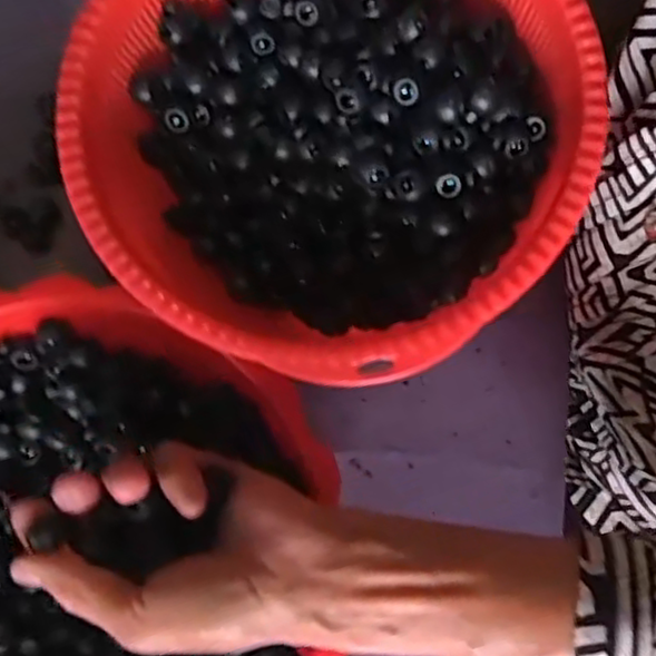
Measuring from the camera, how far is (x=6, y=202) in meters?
0.442

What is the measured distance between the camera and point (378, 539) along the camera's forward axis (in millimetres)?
283

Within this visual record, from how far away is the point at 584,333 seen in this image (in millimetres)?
370

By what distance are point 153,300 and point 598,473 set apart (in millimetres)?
259

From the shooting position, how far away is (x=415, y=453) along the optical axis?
38.8cm

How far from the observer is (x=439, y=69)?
14.00 inches

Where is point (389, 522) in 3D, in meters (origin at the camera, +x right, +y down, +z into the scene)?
(0.025, 0.077, 0.290)

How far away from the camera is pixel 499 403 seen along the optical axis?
387 millimetres

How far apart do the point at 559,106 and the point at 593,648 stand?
9.34 inches

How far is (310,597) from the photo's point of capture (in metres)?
0.271

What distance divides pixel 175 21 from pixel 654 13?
22.4 cm

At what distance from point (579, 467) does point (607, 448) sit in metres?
0.027

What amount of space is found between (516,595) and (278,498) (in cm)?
9.8

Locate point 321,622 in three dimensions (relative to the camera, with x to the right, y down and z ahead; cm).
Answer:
(-0.1, 10.9, 27.2)

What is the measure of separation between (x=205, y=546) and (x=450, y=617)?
0.315 feet

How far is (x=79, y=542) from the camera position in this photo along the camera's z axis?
299 millimetres

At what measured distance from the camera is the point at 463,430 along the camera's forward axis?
0.388m

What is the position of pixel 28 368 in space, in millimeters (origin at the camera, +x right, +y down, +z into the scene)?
(-140, 21, 376)
